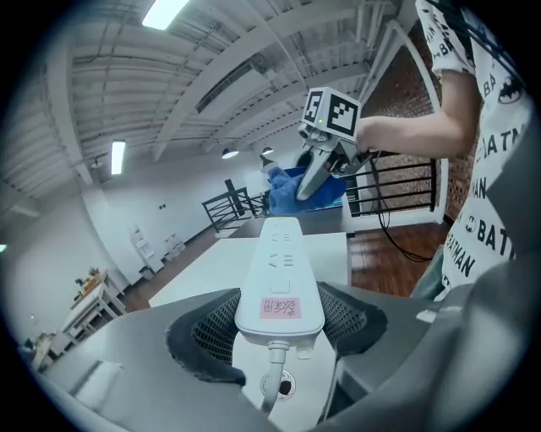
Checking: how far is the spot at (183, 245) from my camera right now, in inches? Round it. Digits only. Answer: 121
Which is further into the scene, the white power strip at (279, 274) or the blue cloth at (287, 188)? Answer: blue cloth
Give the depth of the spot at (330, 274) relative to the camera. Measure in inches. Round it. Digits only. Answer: 13
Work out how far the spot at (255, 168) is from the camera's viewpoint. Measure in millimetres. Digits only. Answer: 5803
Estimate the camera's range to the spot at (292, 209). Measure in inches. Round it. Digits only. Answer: 10
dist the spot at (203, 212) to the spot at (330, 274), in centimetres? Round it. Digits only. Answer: 426
